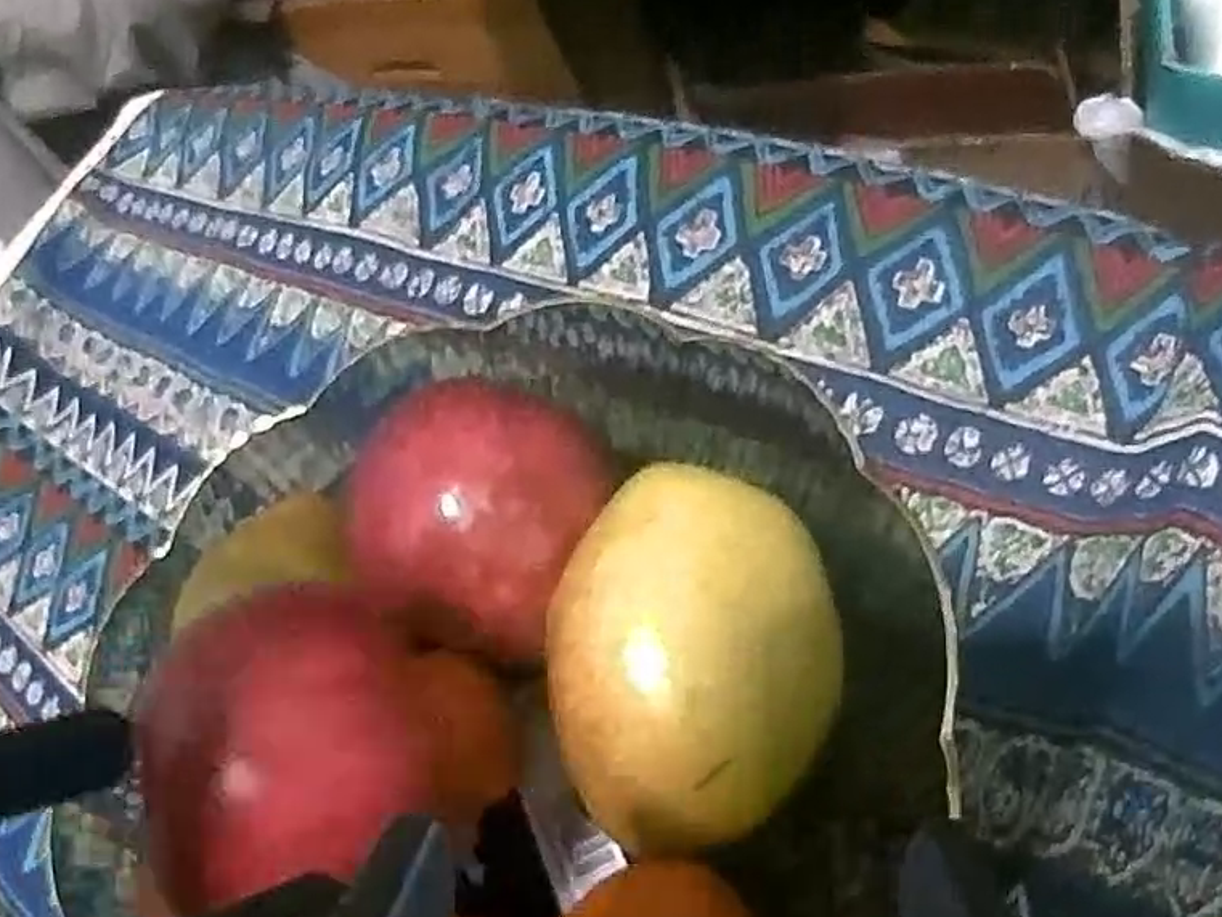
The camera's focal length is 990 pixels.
If the red apple located at (281, 745) rolls and bumps the fruit located at (692, 636), does the fruit located at (692, 636) get pushed left or right as the camera sees it?
1: right
2: left

1

With x increasing rightward in the image, would sorting the list [the red apple located at (281, 745), the fruit located at (692, 636)] by ascending x leave it unchanged?
1: no
2: yes

2

